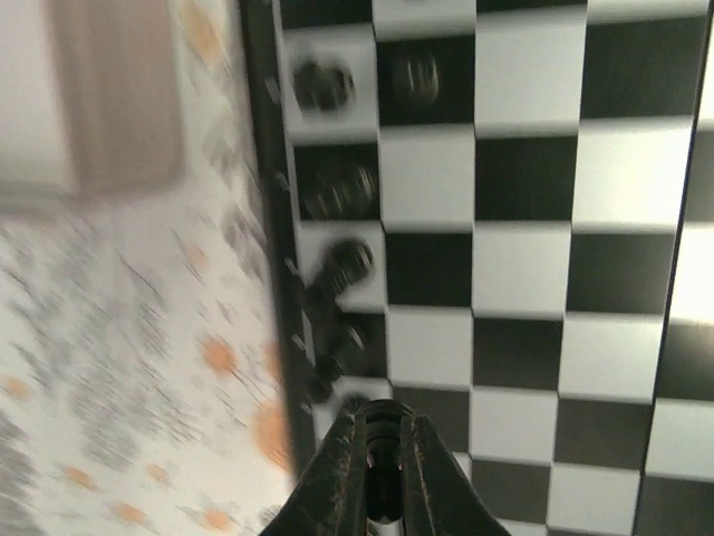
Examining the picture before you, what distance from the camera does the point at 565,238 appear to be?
0.157 m

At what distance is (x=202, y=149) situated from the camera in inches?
7.78

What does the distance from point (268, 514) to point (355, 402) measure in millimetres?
104

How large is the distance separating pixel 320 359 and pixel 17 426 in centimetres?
20.7

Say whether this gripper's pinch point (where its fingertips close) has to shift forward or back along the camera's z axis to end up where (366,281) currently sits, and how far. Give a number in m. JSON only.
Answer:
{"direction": "forward", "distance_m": 0.084}

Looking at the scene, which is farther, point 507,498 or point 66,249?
point 66,249

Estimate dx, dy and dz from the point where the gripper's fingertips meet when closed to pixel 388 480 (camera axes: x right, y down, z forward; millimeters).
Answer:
(1, 5, -5)

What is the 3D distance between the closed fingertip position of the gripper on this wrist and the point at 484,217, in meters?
0.092

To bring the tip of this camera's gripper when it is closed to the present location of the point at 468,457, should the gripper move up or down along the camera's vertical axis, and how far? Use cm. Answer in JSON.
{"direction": "down", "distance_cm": 4.2}

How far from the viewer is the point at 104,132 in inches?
7.69

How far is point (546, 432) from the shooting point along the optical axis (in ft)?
0.594

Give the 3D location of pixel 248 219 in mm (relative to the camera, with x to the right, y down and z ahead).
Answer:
(-45, -20, 203)

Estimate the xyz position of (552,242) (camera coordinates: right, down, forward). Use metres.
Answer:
(0.065, -0.008, 0.158)

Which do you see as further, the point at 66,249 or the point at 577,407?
the point at 66,249

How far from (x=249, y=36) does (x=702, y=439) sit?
21.2 cm

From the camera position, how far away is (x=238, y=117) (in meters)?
0.189

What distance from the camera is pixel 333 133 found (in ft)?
0.542

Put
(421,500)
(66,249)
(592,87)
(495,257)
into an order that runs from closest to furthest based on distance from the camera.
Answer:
(421,500)
(592,87)
(495,257)
(66,249)

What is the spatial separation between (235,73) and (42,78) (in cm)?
9.1

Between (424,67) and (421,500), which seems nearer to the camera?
(421,500)

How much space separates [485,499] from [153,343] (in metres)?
0.168

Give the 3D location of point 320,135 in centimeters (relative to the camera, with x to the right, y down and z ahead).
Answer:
(-1.2, -4.5, 16.6)

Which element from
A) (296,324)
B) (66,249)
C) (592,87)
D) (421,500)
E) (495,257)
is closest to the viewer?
(421,500)

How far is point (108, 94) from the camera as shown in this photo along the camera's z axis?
0.631 ft

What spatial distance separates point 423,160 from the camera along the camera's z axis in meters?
0.160

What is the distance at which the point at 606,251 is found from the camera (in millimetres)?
155

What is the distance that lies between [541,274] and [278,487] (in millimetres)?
172
